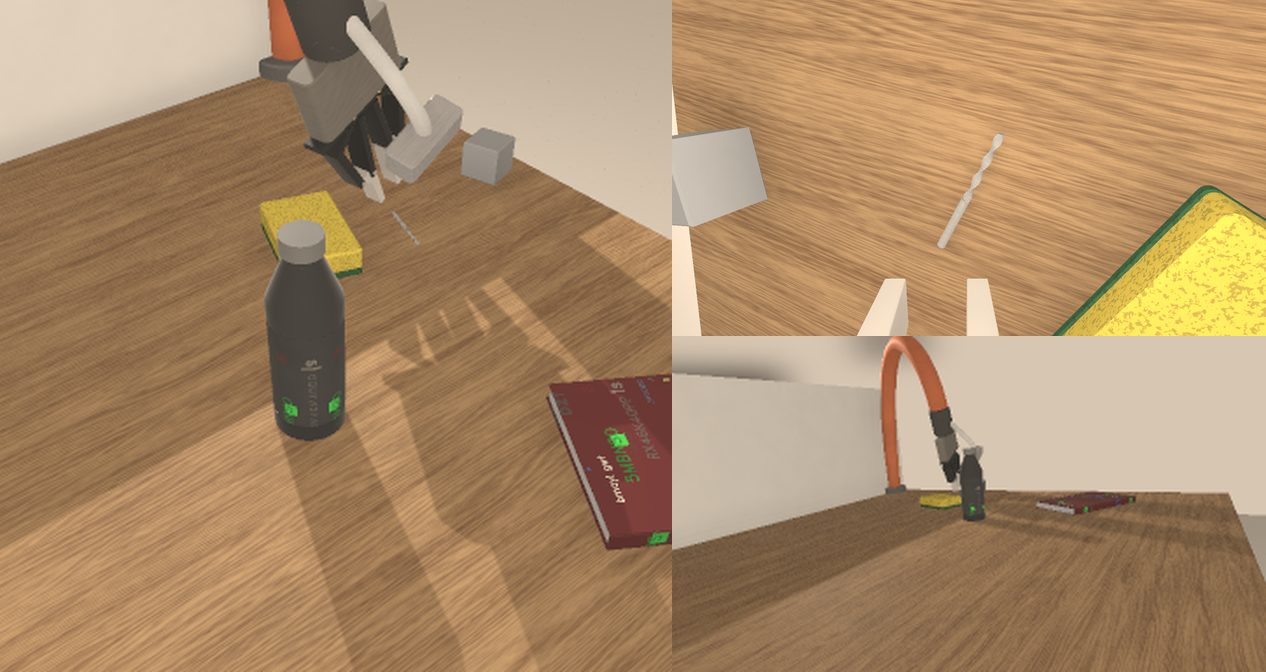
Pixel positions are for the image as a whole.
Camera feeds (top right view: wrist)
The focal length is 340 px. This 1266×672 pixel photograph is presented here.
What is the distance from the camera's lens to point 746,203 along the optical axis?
0.560 feet

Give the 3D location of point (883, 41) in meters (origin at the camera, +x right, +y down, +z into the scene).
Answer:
(-0.034, -0.051, 0.135)

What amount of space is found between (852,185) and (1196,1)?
0.481ft

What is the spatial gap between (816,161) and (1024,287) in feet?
0.37

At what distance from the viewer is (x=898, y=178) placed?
149mm

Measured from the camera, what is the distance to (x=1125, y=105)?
0.360 feet

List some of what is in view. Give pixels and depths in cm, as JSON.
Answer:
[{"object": "cube", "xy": [714, 175], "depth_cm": 15.7}]

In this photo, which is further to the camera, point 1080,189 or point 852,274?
point 852,274

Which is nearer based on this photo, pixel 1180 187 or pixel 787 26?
pixel 1180 187

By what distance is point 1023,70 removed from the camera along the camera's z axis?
119 millimetres

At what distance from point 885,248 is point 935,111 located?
72 millimetres

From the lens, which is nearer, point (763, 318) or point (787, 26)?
point (787, 26)

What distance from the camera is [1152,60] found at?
0.10 meters

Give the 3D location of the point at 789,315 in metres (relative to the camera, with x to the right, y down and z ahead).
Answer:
(-0.108, 0.089, 0.203)

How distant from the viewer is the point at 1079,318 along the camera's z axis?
4.97 inches

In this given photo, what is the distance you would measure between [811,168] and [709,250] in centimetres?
11.4

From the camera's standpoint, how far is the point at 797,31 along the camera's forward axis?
14.8cm

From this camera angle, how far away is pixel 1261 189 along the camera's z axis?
10.3 cm
